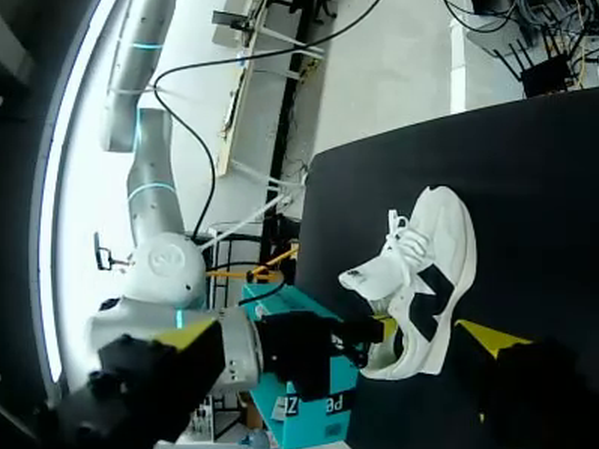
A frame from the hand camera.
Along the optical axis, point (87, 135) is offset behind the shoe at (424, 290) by 2.28 meters.
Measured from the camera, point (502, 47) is 0.83 meters away.
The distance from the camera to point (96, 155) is 2.72 meters.
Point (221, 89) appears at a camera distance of 3.20 meters.
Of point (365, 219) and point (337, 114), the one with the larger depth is point (337, 114).
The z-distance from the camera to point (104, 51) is 2.58 meters.
